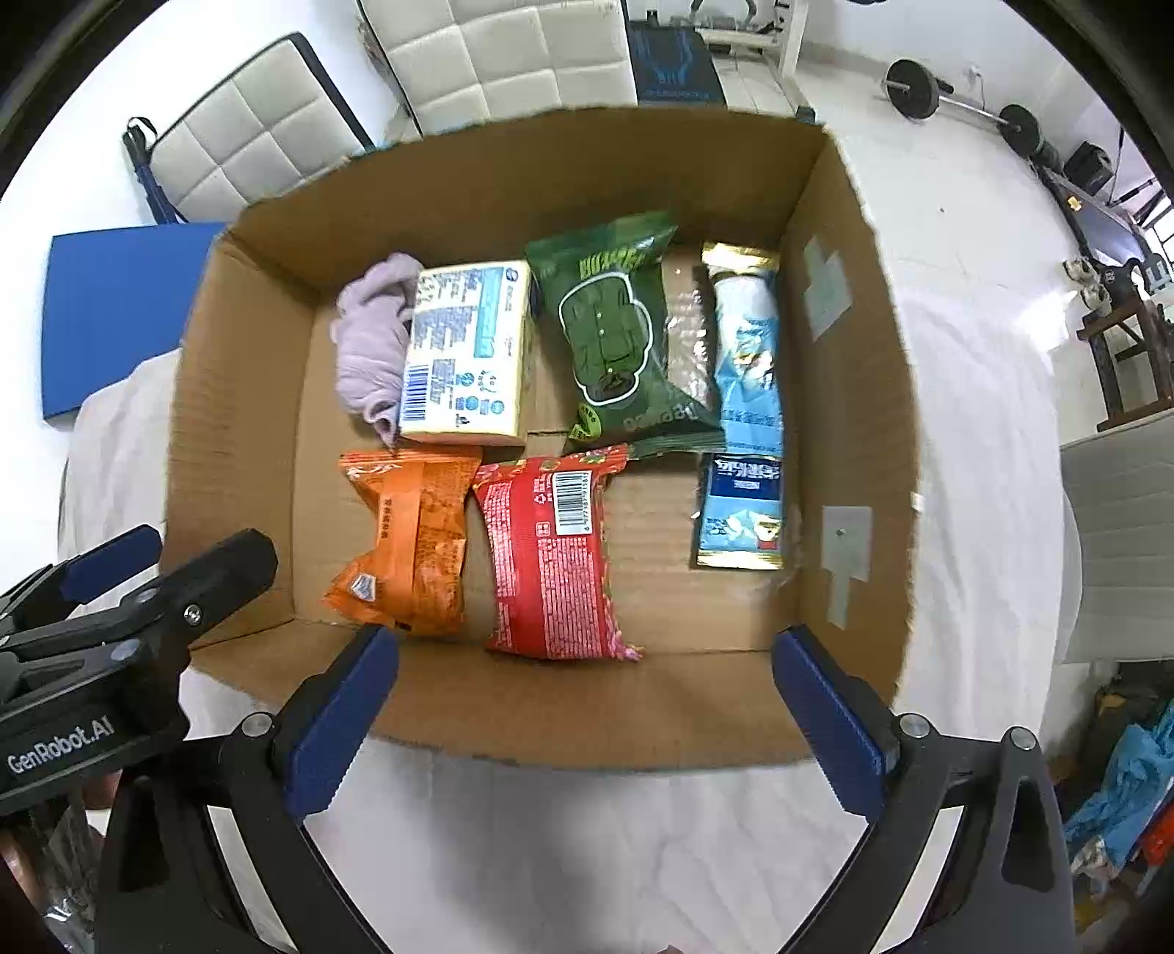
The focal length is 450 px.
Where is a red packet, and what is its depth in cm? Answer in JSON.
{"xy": [551, 558], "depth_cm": 18.8}
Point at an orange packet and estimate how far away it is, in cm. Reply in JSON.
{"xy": [412, 544], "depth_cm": 19.5}
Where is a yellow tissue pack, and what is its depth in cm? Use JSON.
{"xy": [470, 360], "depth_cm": 19.0}
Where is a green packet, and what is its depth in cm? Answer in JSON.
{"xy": [617, 331], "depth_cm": 17.9}
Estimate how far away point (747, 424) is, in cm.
19.5
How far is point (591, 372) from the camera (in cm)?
18.6
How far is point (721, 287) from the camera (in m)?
0.196
